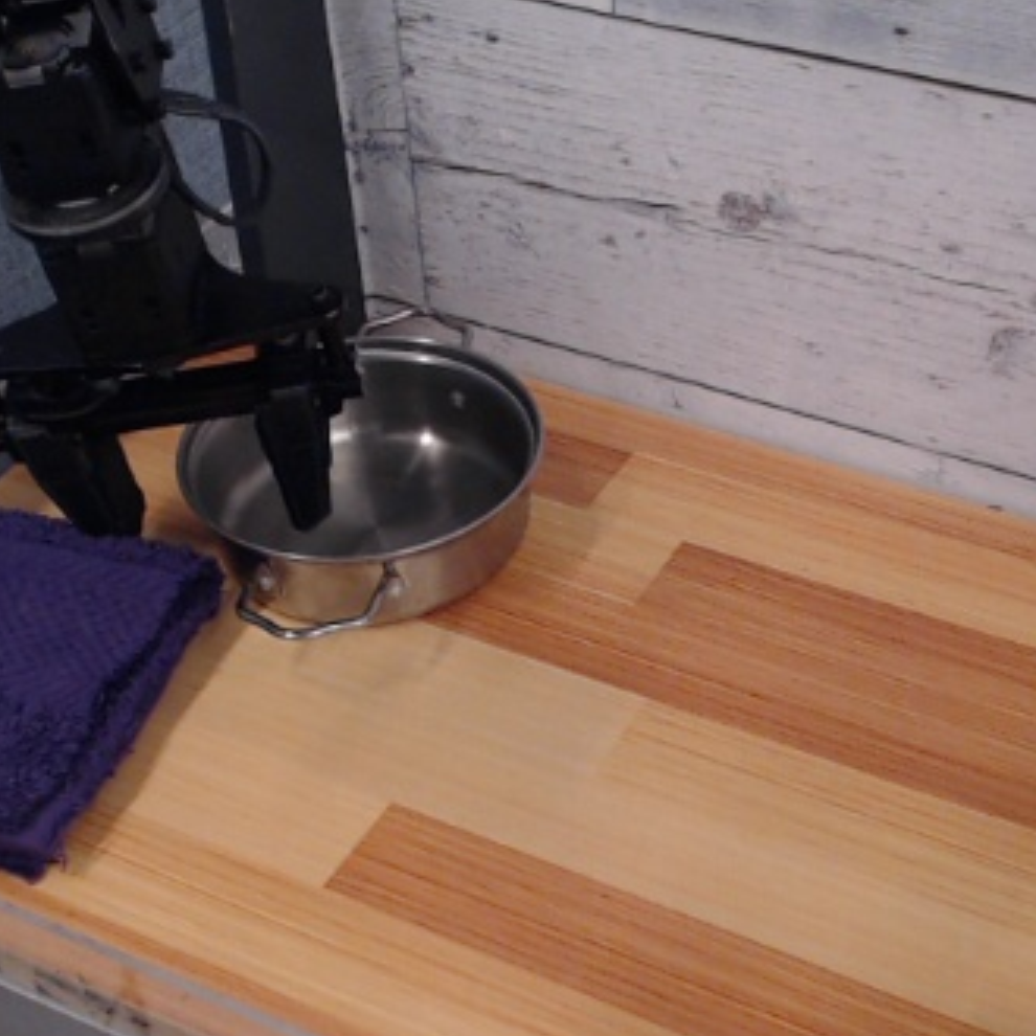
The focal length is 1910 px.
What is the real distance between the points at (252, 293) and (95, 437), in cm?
6.5
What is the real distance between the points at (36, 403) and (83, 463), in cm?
1.9
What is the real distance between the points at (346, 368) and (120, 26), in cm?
10.5
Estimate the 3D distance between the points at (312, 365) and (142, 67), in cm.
8.9
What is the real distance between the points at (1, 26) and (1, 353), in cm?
8.5
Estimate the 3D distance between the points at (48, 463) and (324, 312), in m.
0.084
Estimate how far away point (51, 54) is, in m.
0.423
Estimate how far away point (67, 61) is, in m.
0.420
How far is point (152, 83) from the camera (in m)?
0.439
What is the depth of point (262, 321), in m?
0.482
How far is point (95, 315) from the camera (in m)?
0.467
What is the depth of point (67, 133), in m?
0.429
